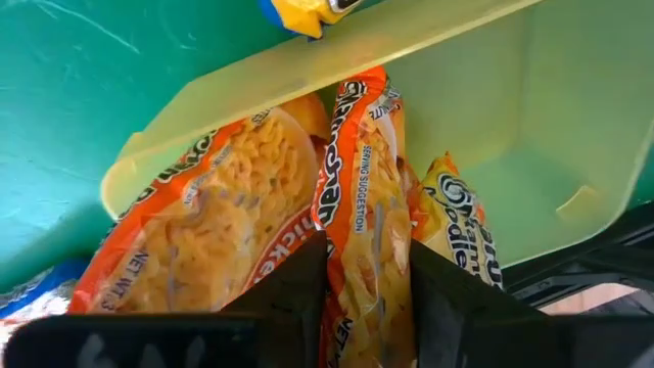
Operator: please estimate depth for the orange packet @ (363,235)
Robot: 8.6 cm.
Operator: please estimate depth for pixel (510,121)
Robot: 18.9 cm.
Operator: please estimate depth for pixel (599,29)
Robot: 12.1 cm.
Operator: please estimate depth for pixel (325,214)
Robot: 9.3 cm.
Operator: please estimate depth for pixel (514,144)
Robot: 19.7 cm.
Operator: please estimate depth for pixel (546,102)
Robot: 16.8 cm.
